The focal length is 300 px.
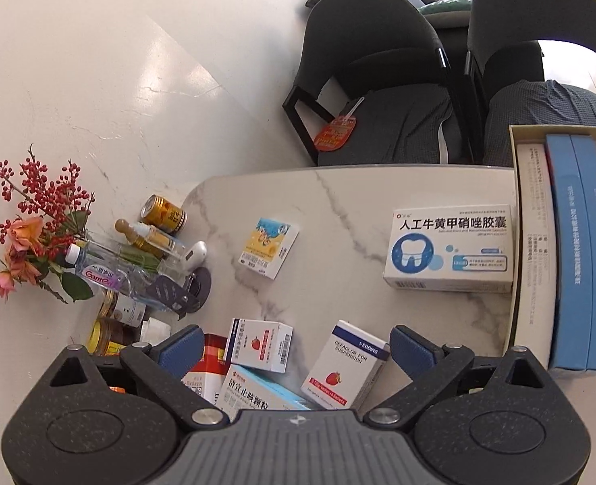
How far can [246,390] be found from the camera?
30.7 centimetres

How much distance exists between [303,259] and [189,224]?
1.129ft

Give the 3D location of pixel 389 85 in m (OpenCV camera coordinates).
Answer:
(0.325, -0.567, 0.946)

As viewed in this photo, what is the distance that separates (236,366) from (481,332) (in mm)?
271

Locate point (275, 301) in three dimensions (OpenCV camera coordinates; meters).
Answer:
(-0.030, 0.078, 0.398)

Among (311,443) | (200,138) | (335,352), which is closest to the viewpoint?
(311,443)

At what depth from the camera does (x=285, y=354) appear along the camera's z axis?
338 millimetres

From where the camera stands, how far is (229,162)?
2.560 ft

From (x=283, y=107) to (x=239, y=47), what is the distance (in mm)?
236

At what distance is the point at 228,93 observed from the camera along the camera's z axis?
2.445 feet

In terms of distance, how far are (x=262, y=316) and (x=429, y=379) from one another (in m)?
0.346

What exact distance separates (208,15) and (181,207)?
56.0 cm

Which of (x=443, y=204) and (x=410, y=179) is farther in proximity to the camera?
(x=410, y=179)

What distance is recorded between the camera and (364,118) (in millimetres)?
930

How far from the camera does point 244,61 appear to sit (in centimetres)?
76.1

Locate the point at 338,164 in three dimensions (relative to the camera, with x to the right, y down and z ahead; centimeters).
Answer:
(12.2, -23.7, 89.2)

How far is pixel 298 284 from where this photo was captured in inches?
15.28

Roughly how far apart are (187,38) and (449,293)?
2.662 feet

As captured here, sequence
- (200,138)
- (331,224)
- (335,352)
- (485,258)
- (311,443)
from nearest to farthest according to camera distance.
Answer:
1. (311,443)
2. (485,258)
3. (335,352)
4. (331,224)
5. (200,138)

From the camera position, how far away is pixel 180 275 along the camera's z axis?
0.523 m

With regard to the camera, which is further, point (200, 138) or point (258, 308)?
point (200, 138)

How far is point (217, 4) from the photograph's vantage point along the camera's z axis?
65.3 centimetres
